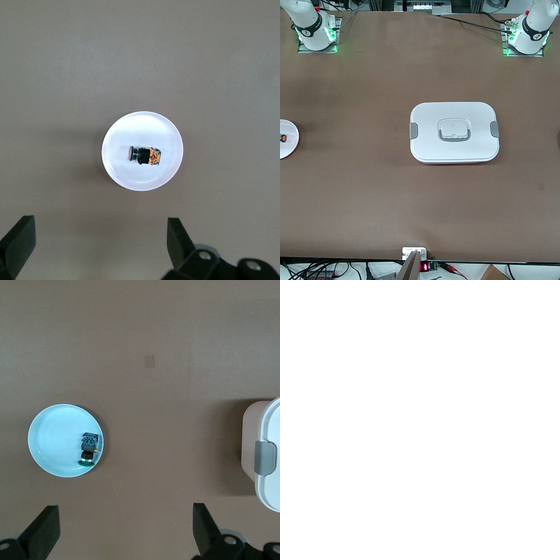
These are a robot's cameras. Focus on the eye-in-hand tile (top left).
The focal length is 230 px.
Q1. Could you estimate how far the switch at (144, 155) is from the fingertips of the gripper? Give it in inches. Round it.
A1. 13

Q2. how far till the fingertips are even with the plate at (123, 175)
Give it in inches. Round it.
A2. 14

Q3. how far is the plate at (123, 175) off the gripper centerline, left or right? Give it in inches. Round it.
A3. right 1

